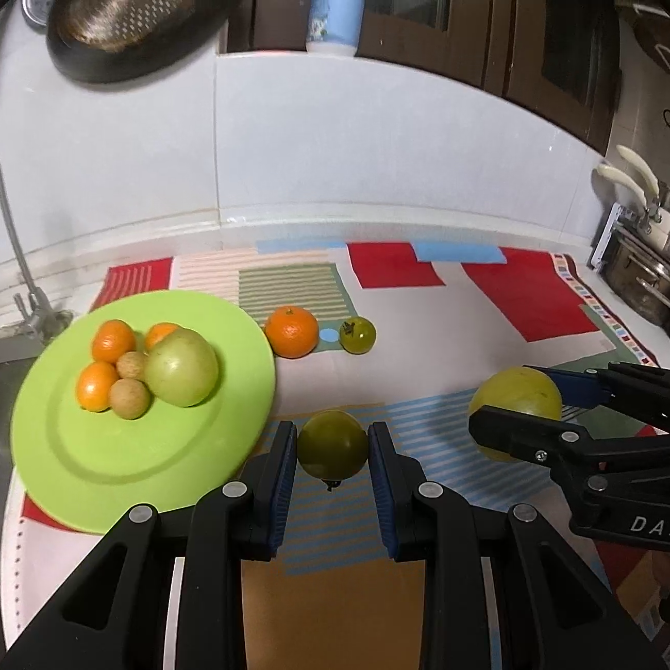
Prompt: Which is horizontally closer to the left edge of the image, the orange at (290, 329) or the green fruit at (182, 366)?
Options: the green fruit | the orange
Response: the green fruit

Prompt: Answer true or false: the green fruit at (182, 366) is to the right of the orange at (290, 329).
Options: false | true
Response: false

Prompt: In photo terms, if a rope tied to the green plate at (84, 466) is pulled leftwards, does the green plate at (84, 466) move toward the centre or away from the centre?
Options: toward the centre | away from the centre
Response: away from the centre

